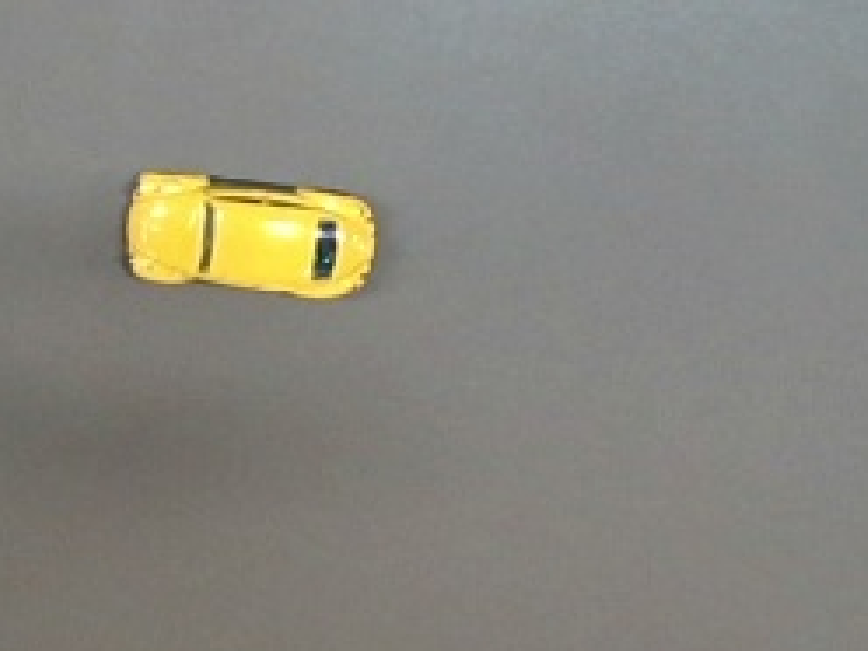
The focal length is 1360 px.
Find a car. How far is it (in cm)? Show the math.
Position in the image: (246, 236)
Endpoints: (127, 224), (375, 248)
Size in the image = sqrt((375 - 127)^2 + (248 - 224)^2) = 249 px
Physical size: about 10.3 cm
Distance from the camera = focal length * physical size / size in the image = 1360 * 10.3 / 249 = 56.3 cm
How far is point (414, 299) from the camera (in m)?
0.599
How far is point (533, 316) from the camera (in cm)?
59.9
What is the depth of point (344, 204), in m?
0.573
